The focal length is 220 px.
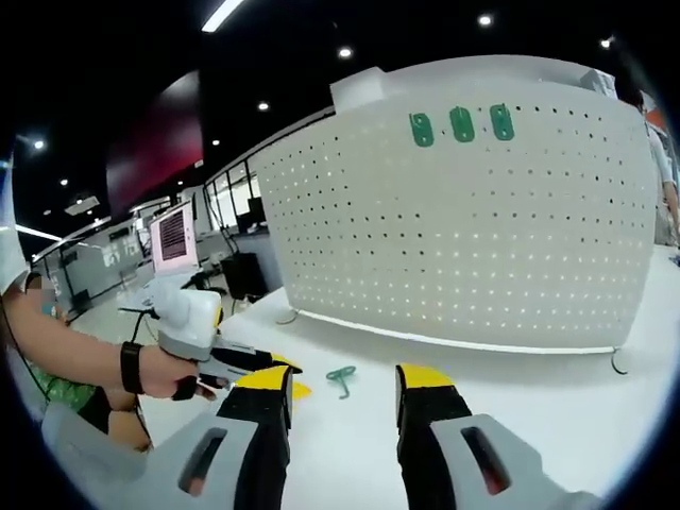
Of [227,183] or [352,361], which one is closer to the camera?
[352,361]

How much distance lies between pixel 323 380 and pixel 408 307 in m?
0.172

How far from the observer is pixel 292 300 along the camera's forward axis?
20.04 inches

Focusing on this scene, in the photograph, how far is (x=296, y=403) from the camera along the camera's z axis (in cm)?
26.3

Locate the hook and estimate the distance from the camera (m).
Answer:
(341, 376), 0.296 m

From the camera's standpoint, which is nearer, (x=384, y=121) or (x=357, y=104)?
(x=384, y=121)

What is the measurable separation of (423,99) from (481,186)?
130 mm

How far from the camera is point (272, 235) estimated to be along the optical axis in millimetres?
468

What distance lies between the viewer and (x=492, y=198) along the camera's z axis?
0.704 feet

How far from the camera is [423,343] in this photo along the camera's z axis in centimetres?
33.6

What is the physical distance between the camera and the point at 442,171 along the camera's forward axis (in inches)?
9.39

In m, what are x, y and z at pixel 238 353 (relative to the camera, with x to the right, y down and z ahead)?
(-0.130, 0.112, 0.241)

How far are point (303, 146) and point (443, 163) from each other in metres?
0.228

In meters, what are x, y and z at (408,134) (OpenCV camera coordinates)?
(0.082, -0.162, 0.242)

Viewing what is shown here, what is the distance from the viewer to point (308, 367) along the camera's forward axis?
0.335m

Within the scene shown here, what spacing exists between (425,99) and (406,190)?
5.01 inches

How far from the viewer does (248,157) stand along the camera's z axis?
4646 millimetres

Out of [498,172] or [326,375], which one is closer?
[498,172]
